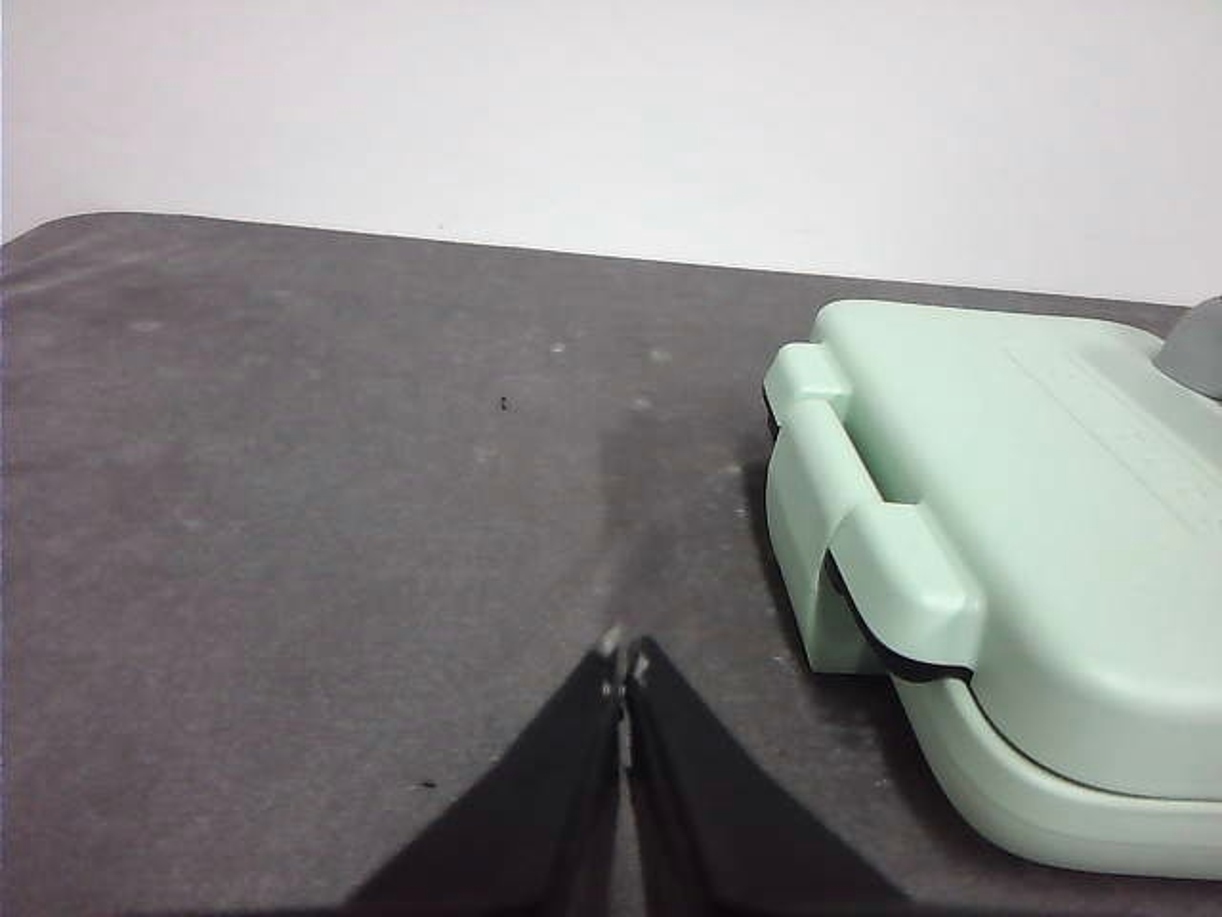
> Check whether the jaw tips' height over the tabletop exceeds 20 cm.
No.
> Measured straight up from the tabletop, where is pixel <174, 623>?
It's 0.0 cm up.
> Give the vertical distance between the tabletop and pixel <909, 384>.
Its height is 8.8 cm.
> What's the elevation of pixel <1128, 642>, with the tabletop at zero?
Its height is 8.7 cm.
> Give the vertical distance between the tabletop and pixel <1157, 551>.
It's 8.9 cm up.
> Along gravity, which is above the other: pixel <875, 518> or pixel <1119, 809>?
Pixel <875, 518> is higher.
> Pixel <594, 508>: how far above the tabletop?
Its height is 0.0 cm.
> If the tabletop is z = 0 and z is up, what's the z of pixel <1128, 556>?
It's 8.9 cm up.
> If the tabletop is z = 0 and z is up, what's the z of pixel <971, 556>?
Its height is 8.3 cm.
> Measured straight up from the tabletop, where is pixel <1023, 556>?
It's 8.8 cm up.
